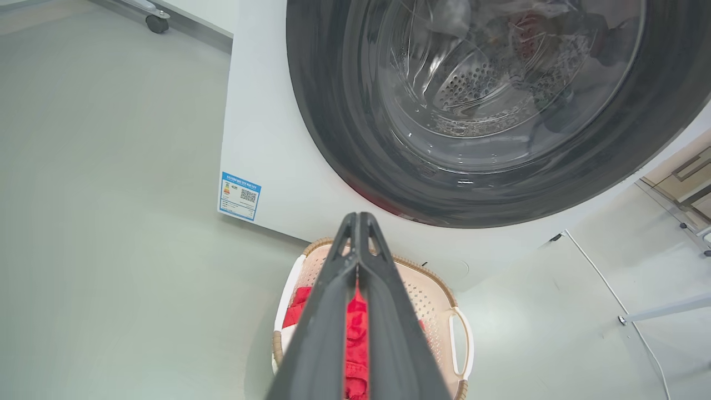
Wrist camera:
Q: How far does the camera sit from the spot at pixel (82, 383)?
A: About 33.2 centimetres
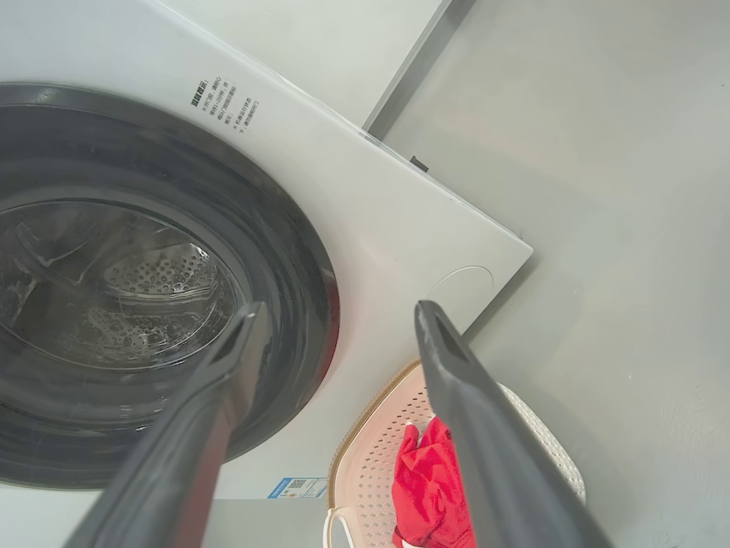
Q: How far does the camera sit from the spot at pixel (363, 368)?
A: About 53.5 centimetres
